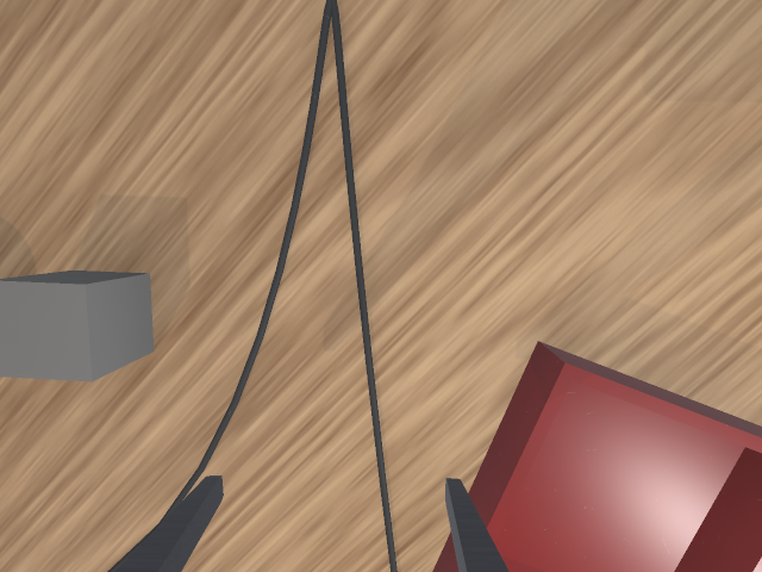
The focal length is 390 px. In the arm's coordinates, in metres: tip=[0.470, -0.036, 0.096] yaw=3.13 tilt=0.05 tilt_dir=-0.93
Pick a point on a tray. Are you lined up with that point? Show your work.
Tray: pixel (617, 477)
Spot straight below the gripper: (350, 421)
Error right in the image ≈ 0.115 m
Error up in the image ≈ -0.021 m
Image right, in the arm's axes = (cos(yaw), sin(yaw)) = (cos(3.13), sin(3.13)) = (-1.000, 0.012)
Image up, in the arm's axes = (-sin(yaw), cos(yaw)) = (-0.012, -1.000)
Move = error right × image right + error up × image up = 0.115 × (-1.000, 0.012) + (-0.021) × (-0.012, -1.000) = (-0.115, 0.022) m
New position = tip + move = (0.470, -0.036) + (-0.115, 0.022) = (0.355, -0.014) m
Length of the move = √((-0.115)² + 0.022²) = 0.117 m
Lined up (within 0.02 m)? 0.117 ≥ 0.02, so no
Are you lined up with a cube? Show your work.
Cube: pixel (74, 324)
Spot straight below the gripper: (350, 421)
Error right in the image ≈ -0.092 m
Error up in the image ≈ 0.051 m
Image right, in the arm's axes = (cos(yaw), sin(yaw)) = (cos(3.13), sin(3.13)) = (-1.000, 0.012)
Image up, in the arm's axes = (-sin(yaw), cos(yaw)) = (-0.012, -1.000)
Move = error right × image right + error up × image up = -0.092 × (-1.000, 0.012) + 0.051 × (-0.012, -1.000) = (0.091, -0.052) m
New position = tip + move = (0.470, -0.036) + (0.091, -0.052) = (0.561, -0.088) m
Length of the move = √(0.091² + (-0.052)²) = 0.105 m
Lined up (within 0.02 m)? 0.105 ≥ 0.02, so no
